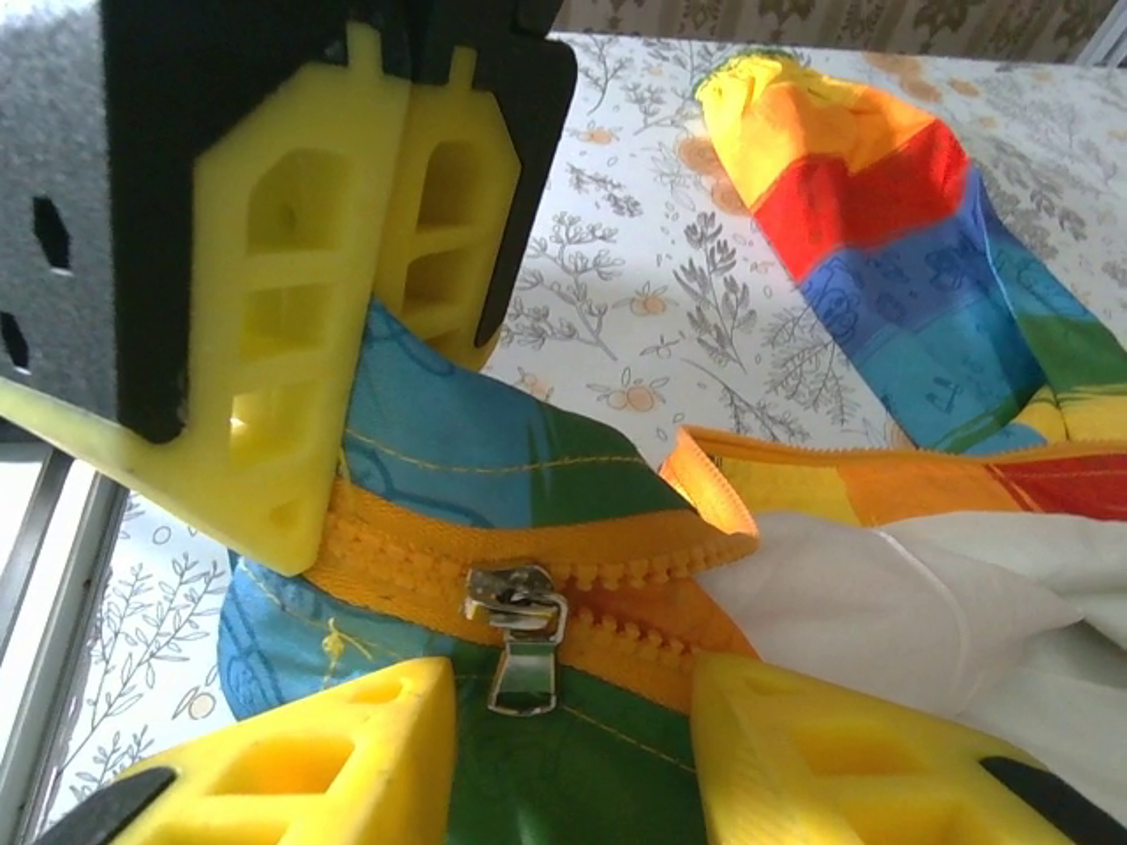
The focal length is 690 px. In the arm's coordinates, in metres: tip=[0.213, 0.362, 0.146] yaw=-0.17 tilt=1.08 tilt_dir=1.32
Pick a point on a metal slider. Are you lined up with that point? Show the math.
Metal slider: at (515, 599)
Where the gripper would land if lowered straight down: (577, 683)
Gap right in the picture ≈ -0.010 m
Gap up in the picture ≈ 0.005 m
Picture right, in the arm's axes = (cos(yaw), sin(yaw)) = (cos(-0.17), sin(-0.17)) = (0.986, -0.169)
Picture up, in the arm's axes = (-sin(yaw), cos(yaw)) = (0.169, 0.986)
Move = gap right * picture right + gap up * picture up = -0.010 * (0.986, -0.169) + 0.005 * (0.169, 0.986) = (-0.009, 0.007) m
New position = tip + move = (0.213, 0.362) + (-0.009, 0.007) = (0.204, 0.369) m
Length of the move = sqrt((-0.009)^2 + 0.007^2) = 0.011 m
Lined up (within 0.02 m)? 0.011 < 0.02, so yes
